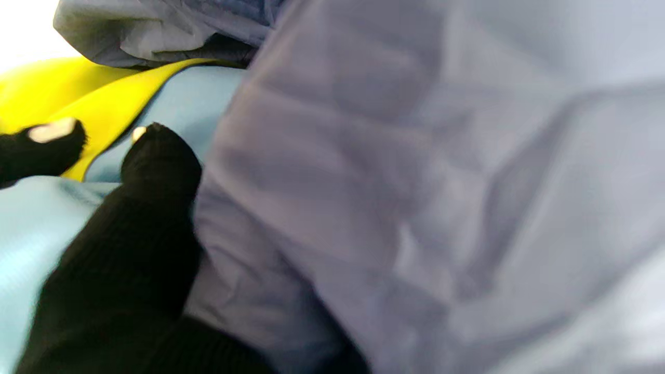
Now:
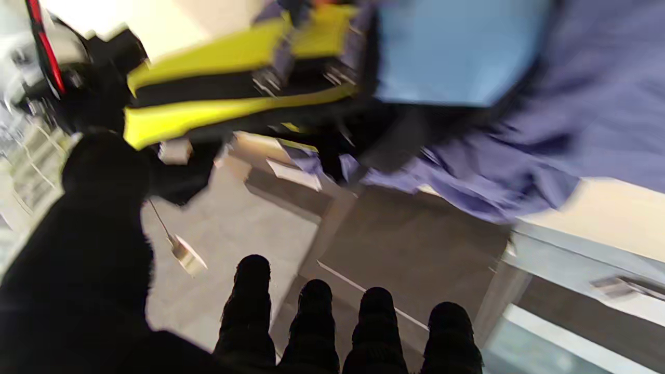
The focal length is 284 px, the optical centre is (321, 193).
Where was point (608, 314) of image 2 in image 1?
out of view
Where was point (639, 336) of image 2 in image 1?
out of view
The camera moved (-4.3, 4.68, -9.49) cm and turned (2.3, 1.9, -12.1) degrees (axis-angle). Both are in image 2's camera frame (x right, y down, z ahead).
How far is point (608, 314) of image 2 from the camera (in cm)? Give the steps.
Same point in image 1: out of view, so can't triangulate
Estimated depth ≈ 42.1 cm
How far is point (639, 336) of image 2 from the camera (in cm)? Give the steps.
Same point in image 1: out of view, so can't triangulate
Estimated depth ≈ 39.6 cm
